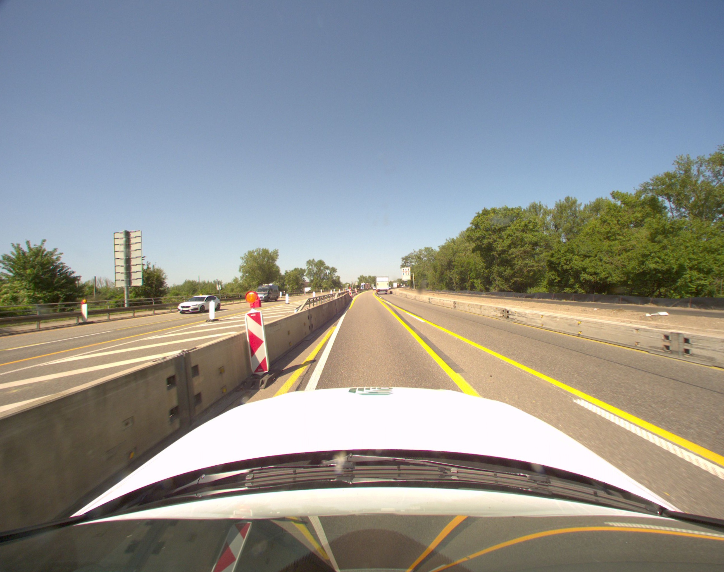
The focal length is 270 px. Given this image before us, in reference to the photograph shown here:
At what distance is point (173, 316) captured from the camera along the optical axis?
21.1m

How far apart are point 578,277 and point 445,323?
1626cm

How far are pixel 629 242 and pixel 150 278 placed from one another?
140 feet

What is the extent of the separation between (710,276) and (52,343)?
29.1 meters

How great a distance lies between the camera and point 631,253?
15.2 m

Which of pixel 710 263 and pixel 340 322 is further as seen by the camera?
pixel 710 263

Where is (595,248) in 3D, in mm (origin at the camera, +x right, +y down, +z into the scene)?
(16449, -2541, 19554)

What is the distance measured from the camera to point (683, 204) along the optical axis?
37679 mm

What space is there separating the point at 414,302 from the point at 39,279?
99.6ft

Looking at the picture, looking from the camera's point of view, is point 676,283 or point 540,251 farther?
point 540,251

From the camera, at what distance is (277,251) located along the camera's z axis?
217ft

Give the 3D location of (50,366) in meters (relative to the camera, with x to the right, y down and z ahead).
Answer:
(-8.37, 2.16, 7.18)

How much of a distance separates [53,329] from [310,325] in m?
16.0

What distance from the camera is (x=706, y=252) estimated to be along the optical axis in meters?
12.8

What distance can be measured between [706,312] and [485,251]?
2589 cm

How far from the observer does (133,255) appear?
82.8ft

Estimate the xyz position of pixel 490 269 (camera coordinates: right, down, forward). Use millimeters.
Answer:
(15087, -1816, 33224)

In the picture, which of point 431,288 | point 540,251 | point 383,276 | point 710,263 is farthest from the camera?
point 431,288

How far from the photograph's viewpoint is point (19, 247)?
20.8 metres

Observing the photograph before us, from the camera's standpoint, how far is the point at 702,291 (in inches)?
514

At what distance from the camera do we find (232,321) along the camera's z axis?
55.1 feet

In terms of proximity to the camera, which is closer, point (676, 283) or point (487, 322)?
point (487, 322)

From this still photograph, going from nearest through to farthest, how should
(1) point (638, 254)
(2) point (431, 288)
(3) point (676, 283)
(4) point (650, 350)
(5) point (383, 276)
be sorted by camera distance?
(4) point (650, 350) → (3) point (676, 283) → (1) point (638, 254) → (5) point (383, 276) → (2) point (431, 288)
